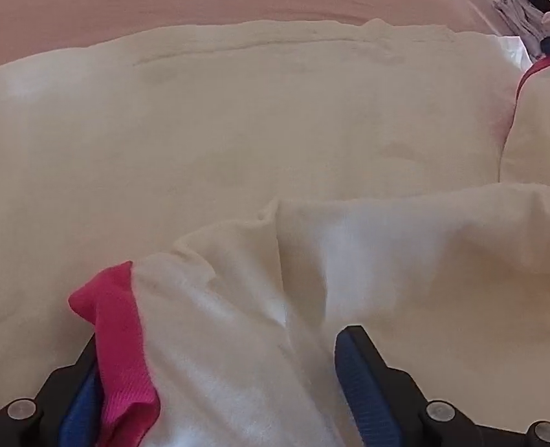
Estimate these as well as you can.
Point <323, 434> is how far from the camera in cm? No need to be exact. It's 11 cm away.
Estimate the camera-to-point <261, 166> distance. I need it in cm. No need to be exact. Roughly 15 cm from the viewpoint.
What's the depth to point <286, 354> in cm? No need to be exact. Somewhere near 11 cm.
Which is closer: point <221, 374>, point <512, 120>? It's point <221, 374>.
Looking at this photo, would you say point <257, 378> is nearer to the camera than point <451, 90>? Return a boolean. true
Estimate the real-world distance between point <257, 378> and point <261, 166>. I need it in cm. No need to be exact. About 8 cm, straight-line.
